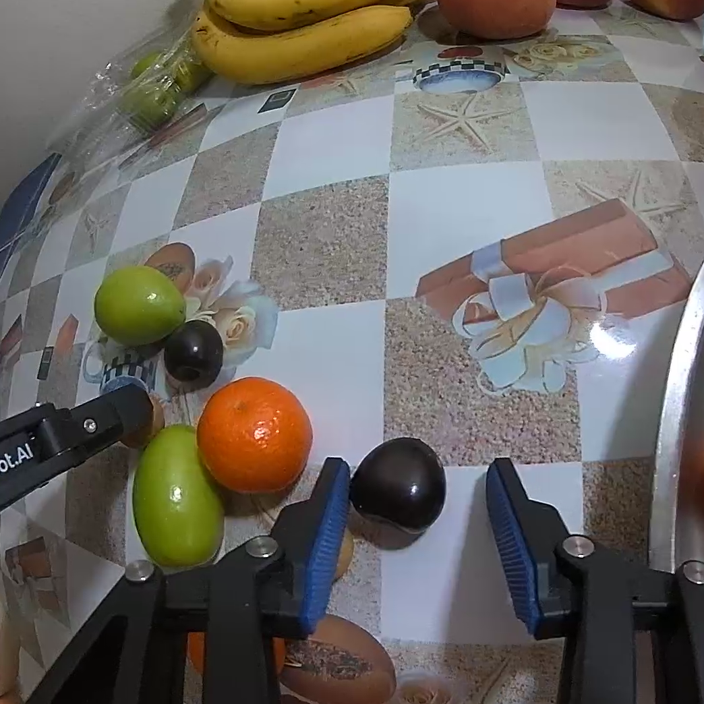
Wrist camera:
Prompt: Is the dark fruit seen at column 399, row 485 small enough across to fit a 10 mm opening?
Response: no

